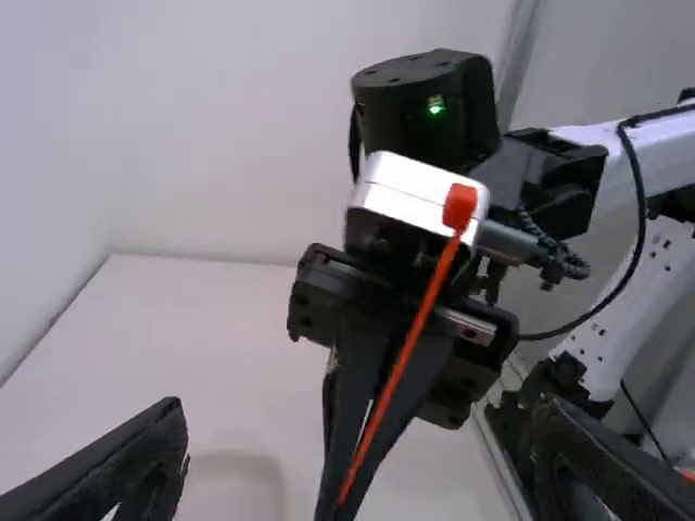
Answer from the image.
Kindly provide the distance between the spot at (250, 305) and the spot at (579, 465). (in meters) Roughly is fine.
0.81 m
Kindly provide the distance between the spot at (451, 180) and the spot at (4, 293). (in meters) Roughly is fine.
0.72 m
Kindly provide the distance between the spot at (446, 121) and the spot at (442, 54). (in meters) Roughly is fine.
0.05 m
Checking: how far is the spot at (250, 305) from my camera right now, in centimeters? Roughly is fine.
84 cm
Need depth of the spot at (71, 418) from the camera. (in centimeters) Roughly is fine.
55 cm
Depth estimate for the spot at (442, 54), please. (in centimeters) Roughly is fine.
24 cm
